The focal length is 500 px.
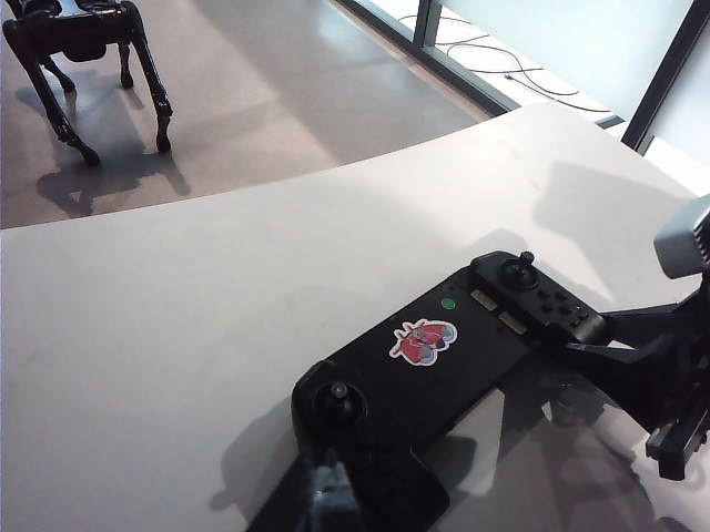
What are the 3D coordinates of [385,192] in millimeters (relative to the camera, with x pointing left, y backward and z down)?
(-21, -500, -75)

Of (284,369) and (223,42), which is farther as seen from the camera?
(223,42)

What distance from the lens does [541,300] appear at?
1.205ft

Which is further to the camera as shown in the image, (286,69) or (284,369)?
(286,69)

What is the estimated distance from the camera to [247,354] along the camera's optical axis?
355 mm

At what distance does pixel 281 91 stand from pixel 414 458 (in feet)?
6.632

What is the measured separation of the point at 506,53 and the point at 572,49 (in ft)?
2.380

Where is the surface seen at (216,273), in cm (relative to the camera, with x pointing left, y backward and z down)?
(11.8, -40.2, 0.5)

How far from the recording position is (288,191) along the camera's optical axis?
0.485 meters

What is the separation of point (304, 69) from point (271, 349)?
2.107 meters

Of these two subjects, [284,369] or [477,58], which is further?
[477,58]

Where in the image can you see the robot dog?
[83,27]

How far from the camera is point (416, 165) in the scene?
0.537 meters

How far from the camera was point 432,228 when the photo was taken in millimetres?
469

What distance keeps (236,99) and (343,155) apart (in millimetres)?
541

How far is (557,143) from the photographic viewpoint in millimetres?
599

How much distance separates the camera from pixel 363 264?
42.8 cm

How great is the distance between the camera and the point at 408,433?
0.285 metres
